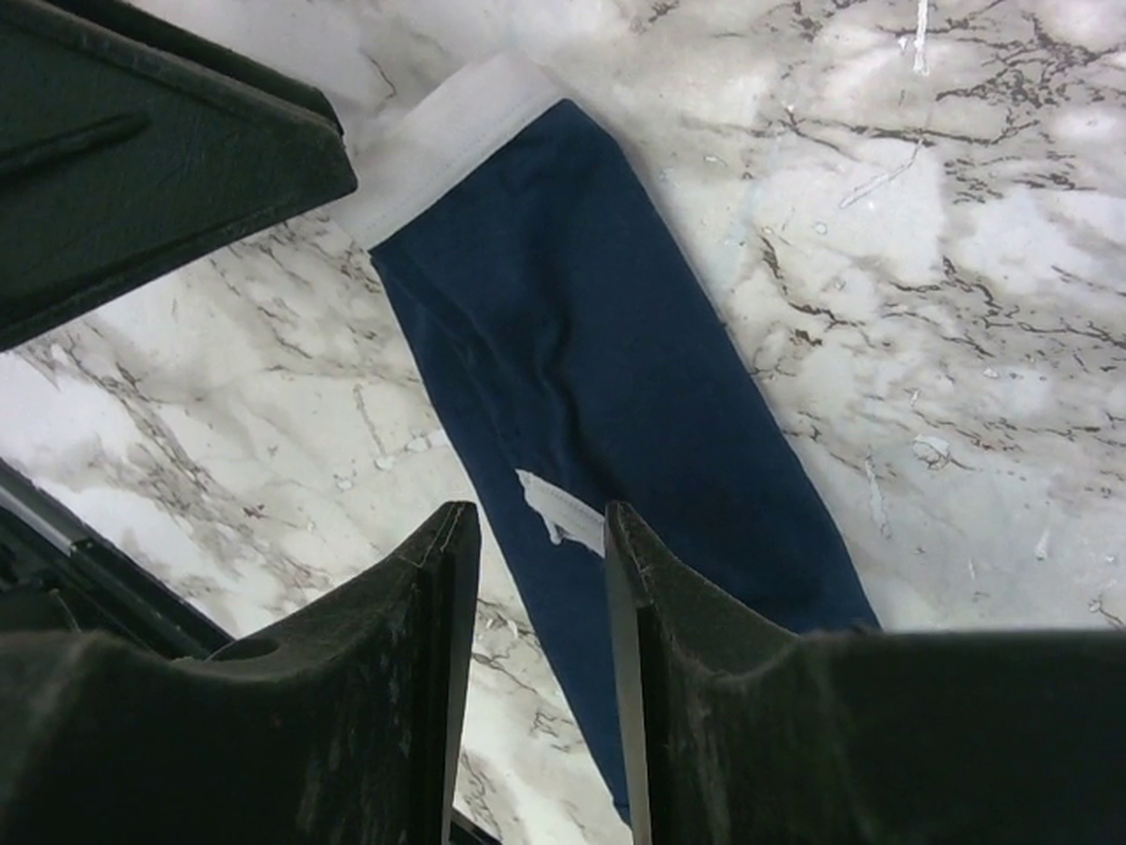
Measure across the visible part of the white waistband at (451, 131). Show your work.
Real span ≈ 6.9 cm
Edge pixels: (339, 225), (533, 64)
Span in pixels = √((533 − 339)² + (225 − 64)²) = 252 px
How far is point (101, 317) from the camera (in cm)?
30.2
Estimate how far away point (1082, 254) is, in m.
0.14
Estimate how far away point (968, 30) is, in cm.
13.7
